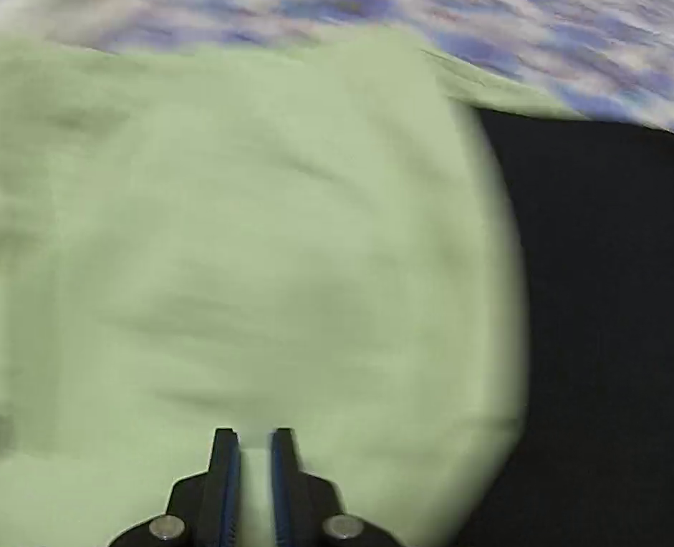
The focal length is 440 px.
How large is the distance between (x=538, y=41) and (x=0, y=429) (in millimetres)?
368

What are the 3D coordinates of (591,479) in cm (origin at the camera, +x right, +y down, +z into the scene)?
(8.3, 5.9, 10.9)

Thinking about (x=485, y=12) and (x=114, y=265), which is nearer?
(x=114, y=265)

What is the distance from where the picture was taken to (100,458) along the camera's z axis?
0.374 ft

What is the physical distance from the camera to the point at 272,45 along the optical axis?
0.24 meters

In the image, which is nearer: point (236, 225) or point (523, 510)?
point (523, 510)

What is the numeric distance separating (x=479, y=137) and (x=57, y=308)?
187 millimetres

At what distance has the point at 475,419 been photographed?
4.77 inches

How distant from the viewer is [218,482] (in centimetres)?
9.0

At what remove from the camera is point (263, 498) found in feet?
0.35

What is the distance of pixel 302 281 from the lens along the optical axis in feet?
0.47

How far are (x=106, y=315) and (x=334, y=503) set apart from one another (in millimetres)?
103

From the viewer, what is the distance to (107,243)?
150 millimetres

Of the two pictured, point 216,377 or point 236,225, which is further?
point 236,225

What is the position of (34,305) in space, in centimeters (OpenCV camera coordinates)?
(-11.5, 1.0, 13.9)

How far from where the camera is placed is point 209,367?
0.13 m

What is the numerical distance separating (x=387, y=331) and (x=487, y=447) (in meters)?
0.05
